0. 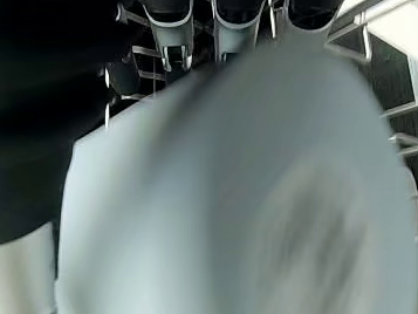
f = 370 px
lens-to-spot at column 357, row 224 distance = 10.0 centimeters
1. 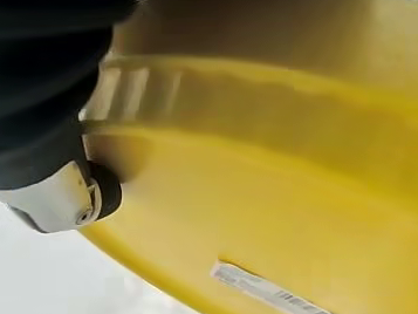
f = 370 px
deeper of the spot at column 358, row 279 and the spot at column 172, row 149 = the spot at column 358, row 279
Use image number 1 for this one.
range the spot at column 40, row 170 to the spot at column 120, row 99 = 2.2 centimeters
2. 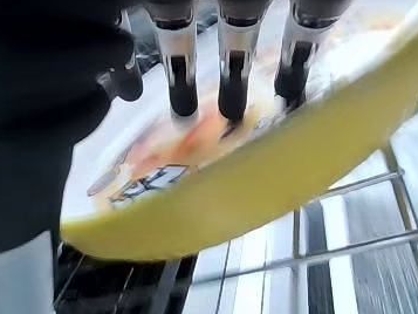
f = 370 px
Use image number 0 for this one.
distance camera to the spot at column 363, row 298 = 10.3 centimeters
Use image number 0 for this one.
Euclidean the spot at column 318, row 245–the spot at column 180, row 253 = 3.5 centimeters
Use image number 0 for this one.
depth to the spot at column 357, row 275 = 10.2 centimeters
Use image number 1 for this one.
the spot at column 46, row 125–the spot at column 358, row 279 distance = 11.3 centimeters
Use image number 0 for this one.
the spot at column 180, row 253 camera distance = 8.7 centimeters
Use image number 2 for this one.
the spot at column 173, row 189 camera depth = 12.6 centimeters
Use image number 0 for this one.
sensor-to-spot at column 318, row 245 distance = 9.4 centimeters
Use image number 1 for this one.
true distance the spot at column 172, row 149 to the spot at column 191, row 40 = 3.4 centimeters
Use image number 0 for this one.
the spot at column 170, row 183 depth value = 9.0 centimeters
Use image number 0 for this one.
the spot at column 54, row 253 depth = 8.2 centimeters
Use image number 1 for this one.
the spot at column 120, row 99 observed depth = 8.0 centimeters
